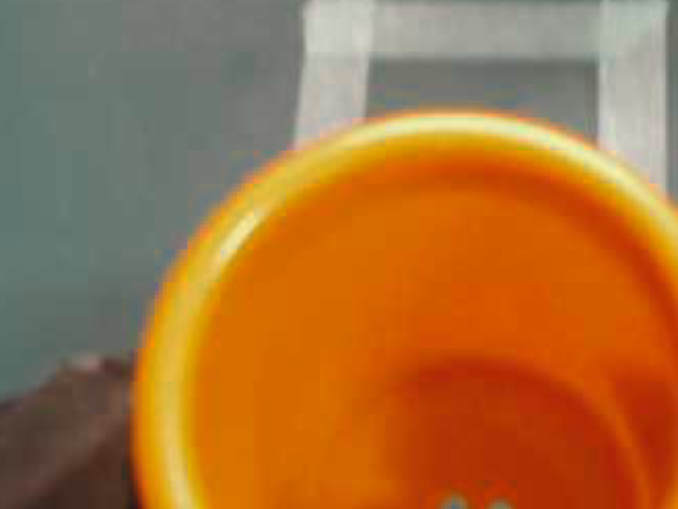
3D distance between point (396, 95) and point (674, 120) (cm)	4.6
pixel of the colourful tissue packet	No colourful tissue packet in this image
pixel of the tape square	(483, 27)
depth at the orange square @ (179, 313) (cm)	No orange square in view
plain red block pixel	Not in the image
